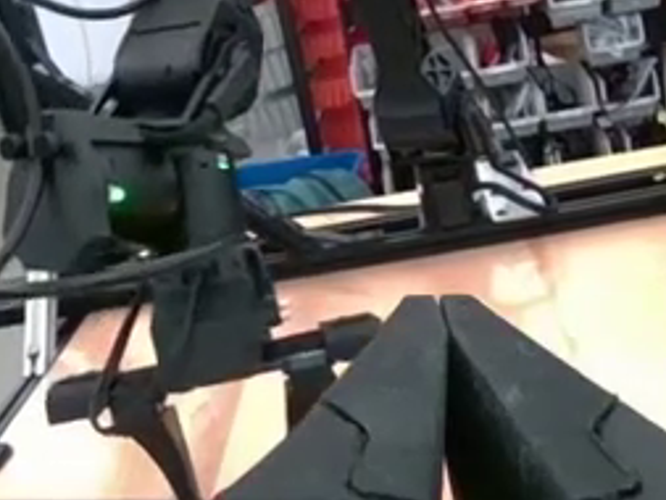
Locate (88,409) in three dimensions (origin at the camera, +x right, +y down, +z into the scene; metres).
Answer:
(-0.125, 0.081, 0.445)

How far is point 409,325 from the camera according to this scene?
0.096 meters

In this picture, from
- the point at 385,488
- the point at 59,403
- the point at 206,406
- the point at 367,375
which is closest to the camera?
the point at 385,488

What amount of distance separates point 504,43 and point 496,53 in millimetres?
36

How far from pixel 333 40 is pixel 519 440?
2.720m

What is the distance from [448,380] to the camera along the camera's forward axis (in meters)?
0.083

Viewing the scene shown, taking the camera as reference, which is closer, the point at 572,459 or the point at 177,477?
the point at 572,459

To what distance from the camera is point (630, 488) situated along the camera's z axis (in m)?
0.061

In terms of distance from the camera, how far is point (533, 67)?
7.635 ft

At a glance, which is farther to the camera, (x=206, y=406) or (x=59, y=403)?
(x=206, y=406)

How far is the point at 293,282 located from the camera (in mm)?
787

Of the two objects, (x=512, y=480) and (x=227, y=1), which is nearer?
(x=512, y=480)

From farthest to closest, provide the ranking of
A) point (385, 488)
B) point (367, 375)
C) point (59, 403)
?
point (59, 403), point (367, 375), point (385, 488)

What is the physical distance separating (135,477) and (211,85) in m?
0.266

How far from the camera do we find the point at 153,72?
454 mm

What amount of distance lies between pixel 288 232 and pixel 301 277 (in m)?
0.043

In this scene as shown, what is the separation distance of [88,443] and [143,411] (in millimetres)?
182

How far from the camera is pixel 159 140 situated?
43.0 centimetres

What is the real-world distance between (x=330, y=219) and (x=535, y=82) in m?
1.626

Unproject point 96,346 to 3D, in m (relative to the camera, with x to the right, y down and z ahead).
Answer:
(-0.206, 0.082, 0.754)

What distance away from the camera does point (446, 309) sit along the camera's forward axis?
0.101m

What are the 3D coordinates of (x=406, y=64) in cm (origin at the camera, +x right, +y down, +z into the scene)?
(6.1, -15.5, 69.9)

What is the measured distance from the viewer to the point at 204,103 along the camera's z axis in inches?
17.48
